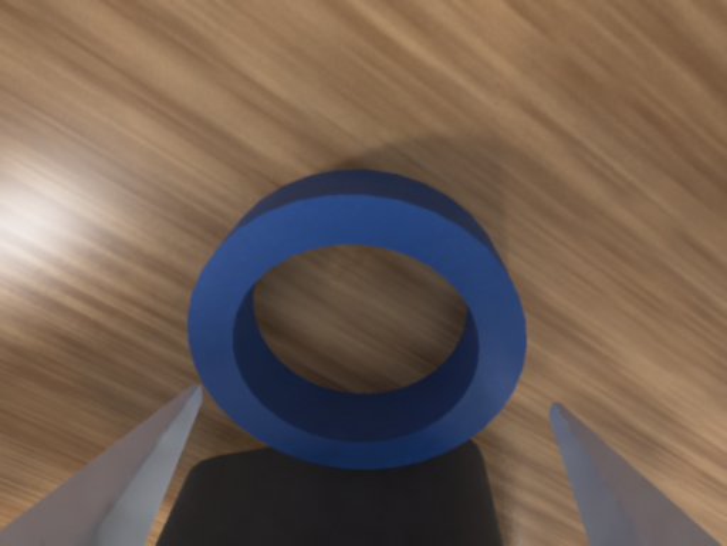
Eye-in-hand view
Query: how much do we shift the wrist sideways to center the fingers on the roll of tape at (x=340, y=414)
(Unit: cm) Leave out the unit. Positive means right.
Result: -1.3
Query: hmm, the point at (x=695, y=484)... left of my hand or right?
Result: right
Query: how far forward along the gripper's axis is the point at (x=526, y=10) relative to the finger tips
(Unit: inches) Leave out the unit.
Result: 1.2
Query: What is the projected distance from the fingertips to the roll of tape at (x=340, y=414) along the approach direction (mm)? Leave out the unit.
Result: 20
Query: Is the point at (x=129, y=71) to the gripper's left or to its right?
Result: left
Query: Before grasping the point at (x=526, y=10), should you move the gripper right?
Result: Yes.
